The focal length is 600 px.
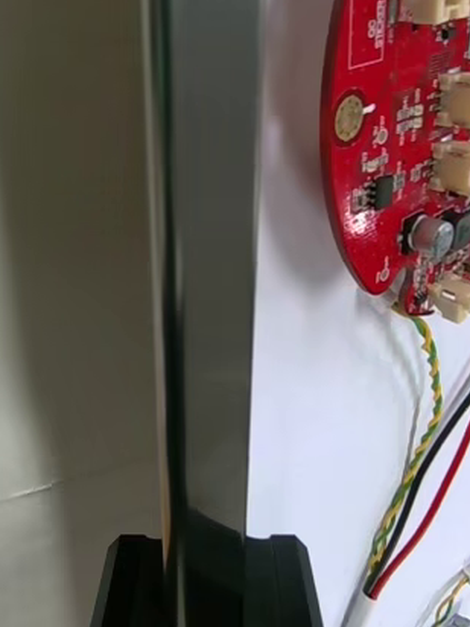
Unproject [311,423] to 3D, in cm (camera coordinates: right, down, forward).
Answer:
(2.1, 3.0, 16.8)

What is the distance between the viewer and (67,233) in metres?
0.098

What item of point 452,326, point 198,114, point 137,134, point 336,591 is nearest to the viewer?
point 198,114

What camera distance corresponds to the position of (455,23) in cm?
12.0

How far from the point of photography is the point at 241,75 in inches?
2.37

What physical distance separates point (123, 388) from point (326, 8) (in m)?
0.084

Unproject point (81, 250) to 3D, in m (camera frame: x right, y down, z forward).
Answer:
(-0.026, -0.011, 0.101)

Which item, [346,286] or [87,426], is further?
[346,286]

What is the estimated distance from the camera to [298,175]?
0.127 metres

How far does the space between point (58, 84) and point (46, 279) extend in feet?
0.105

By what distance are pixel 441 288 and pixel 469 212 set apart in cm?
2.1

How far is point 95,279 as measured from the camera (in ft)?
0.343

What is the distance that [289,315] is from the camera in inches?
5.67

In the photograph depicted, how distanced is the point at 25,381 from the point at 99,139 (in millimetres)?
45

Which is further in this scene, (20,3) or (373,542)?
(373,542)

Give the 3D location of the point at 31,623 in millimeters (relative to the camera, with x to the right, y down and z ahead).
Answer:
(-45, 68, 136)

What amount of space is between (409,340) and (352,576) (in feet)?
0.321

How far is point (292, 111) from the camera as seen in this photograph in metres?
0.119

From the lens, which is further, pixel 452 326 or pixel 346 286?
pixel 452 326

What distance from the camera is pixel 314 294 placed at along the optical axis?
0.146 metres

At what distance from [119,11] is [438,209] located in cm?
8.9

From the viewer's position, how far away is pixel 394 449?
0.203 metres

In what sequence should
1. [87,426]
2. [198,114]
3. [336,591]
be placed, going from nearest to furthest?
[198,114] < [87,426] < [336,591]
